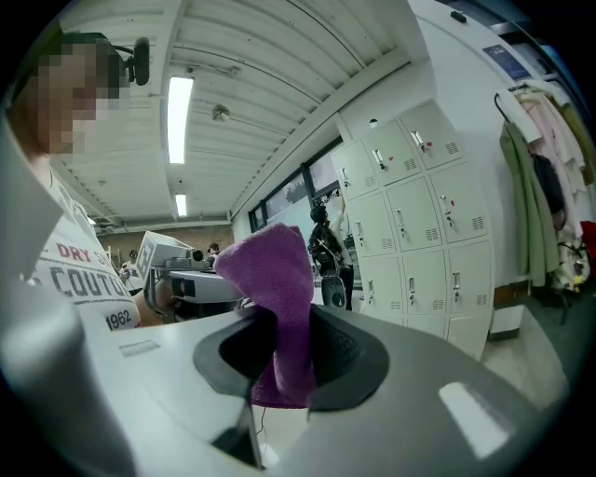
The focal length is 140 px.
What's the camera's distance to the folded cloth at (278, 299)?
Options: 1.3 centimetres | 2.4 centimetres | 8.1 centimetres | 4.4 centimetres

8.1 centimetres

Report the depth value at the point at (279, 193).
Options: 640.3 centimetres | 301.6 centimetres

301.6 centimetres

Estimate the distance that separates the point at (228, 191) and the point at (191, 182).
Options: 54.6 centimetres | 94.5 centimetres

94.5 centimetres

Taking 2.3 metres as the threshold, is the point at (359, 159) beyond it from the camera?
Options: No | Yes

No

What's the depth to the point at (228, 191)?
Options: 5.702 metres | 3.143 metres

3.143 metres

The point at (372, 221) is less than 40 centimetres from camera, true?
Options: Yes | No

No

